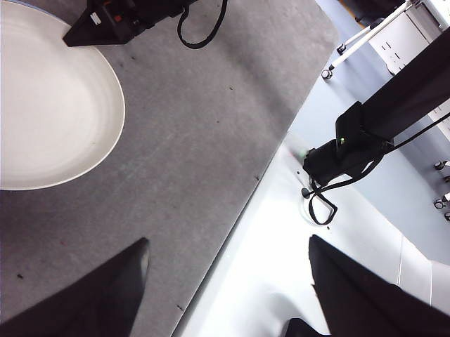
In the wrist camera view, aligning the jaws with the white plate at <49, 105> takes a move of 19 centimeters left and 1 centimeter up.
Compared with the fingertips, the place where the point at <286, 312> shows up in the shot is lower.
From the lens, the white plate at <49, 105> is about 34 centimeters away.
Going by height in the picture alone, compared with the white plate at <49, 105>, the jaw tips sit lower.
